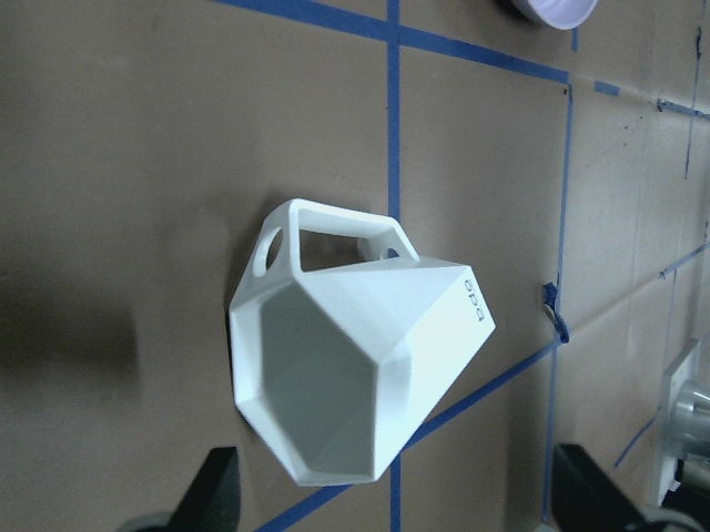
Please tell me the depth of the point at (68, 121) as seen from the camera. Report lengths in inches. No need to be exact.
6 in

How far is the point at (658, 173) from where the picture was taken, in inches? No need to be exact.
27 in

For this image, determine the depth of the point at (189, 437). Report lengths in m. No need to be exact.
0.21 m

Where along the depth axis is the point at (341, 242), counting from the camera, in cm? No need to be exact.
26 cm

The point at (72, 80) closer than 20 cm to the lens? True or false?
true

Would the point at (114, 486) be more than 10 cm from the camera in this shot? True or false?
true

